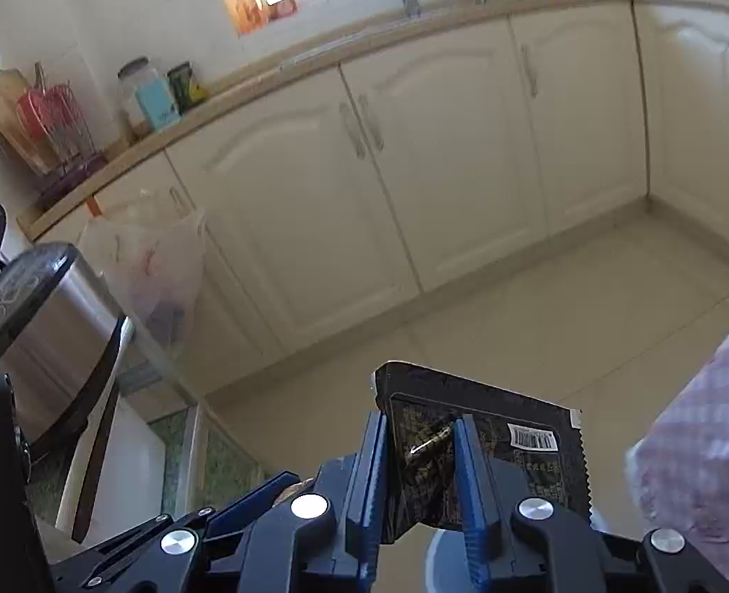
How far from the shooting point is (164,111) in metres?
1.132

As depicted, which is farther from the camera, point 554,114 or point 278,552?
point 554,114

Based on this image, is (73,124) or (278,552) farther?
(73,124)

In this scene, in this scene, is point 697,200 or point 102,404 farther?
point 697,200

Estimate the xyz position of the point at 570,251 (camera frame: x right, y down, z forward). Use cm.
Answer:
(65.4, -15.2, 127.6)

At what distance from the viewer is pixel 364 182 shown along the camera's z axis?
1.033 metres

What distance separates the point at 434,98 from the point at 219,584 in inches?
41.23

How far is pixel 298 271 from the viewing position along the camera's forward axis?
1.126 meters

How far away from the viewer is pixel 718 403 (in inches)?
8.37

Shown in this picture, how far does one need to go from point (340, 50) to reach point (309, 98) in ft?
0.421

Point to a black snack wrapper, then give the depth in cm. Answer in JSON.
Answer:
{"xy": [518, 443], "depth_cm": 13.2}

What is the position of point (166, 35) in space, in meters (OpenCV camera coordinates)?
(-0.693, -0.874, 1.159)

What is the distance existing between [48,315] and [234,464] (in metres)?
0.542

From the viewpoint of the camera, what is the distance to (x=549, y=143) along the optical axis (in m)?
1.069

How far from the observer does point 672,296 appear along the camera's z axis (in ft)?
3.197

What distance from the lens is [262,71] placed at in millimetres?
1324

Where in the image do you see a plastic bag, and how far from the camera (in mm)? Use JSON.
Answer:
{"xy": [153, 268], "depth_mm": 874}

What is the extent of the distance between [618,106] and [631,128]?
0.325 feet

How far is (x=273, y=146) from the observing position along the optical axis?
0.939 metres

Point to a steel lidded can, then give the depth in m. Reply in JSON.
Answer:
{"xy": [47, 310], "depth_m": 0.407}
